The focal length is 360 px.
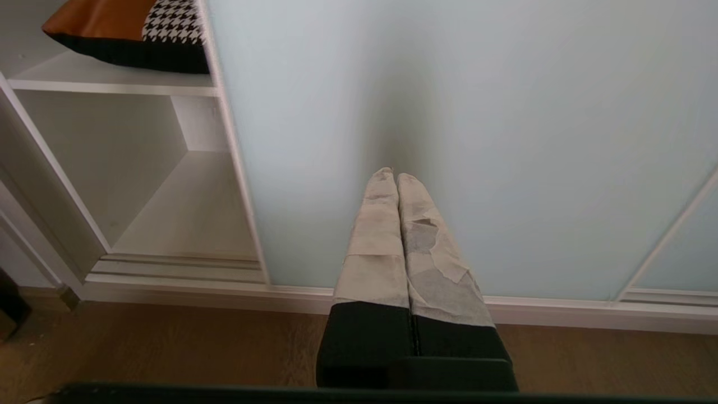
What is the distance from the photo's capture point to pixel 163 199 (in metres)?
1.05

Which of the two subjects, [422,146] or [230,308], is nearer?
[422,146]

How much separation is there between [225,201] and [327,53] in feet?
2.23

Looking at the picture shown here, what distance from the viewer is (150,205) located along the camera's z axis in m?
1.03

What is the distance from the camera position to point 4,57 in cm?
62.0

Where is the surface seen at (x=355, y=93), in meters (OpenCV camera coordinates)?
(-0.008, -0.152, 0.515)

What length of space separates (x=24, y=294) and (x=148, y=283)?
30.2 cm

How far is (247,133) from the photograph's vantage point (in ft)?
1.86

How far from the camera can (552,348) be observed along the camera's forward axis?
2.633 ft

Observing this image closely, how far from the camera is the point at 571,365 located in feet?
2.55

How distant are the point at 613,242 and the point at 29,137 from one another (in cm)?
113.2

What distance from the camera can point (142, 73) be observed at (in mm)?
671

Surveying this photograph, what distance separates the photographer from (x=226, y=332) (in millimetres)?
826

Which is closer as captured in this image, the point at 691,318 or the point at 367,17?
the point at 367,17

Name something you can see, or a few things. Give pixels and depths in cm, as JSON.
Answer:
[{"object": "brown wood floor", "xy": [168, 347], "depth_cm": 80.2}]

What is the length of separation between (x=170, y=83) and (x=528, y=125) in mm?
605

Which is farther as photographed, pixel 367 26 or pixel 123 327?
pixel 123 327

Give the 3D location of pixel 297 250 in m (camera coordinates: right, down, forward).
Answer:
(-0.130, 0.103, 0.740)
